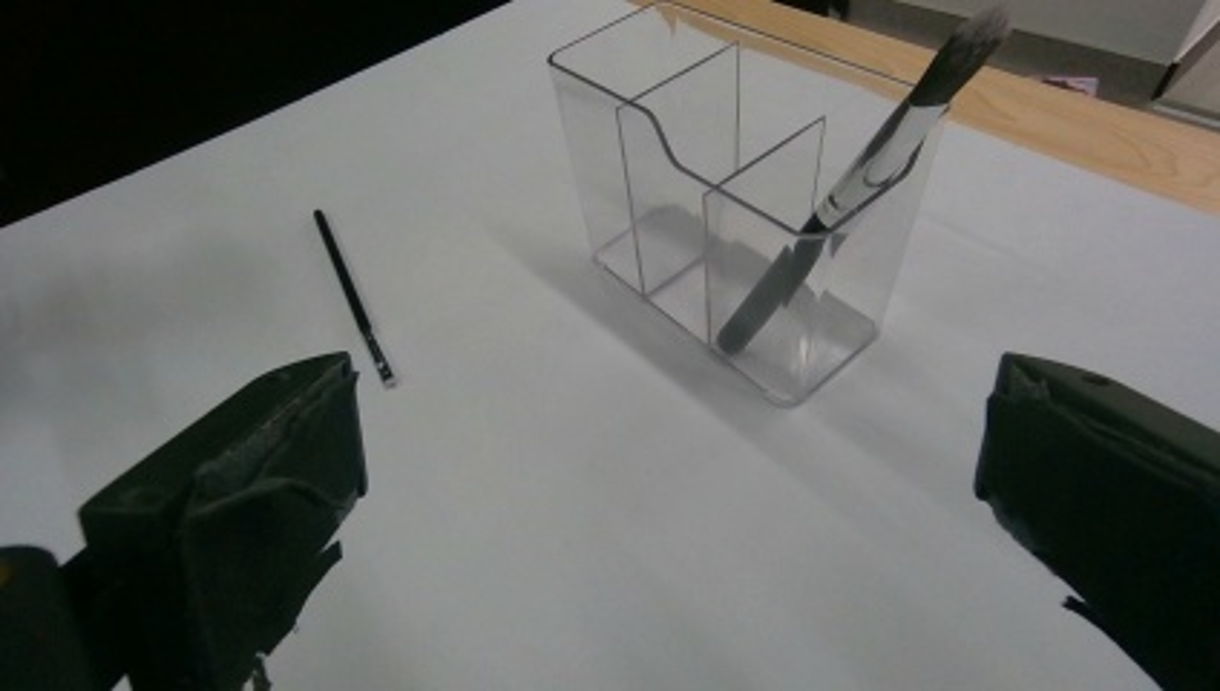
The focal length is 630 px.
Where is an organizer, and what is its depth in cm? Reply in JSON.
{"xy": [723, 122], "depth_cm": 24.8}
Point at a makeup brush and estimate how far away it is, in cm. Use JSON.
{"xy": [879, 168], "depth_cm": 17.6}
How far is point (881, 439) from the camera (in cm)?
22.3
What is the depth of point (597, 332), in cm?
27.5
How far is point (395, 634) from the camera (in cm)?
20.4
